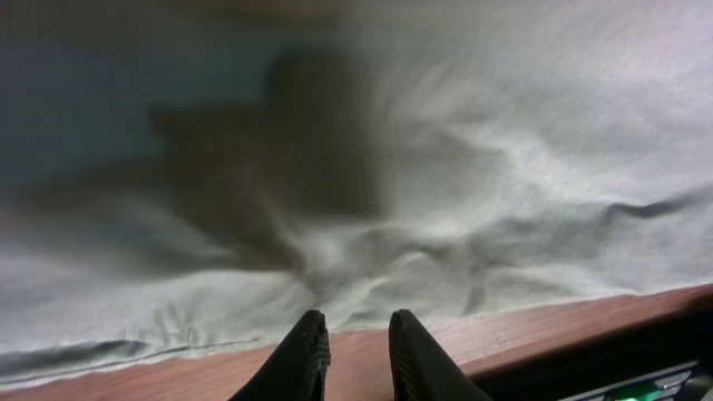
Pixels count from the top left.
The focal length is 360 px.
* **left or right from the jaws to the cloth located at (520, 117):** right
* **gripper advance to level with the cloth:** 1.5 centimeters
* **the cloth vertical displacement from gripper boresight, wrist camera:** 5.2 centimeters up
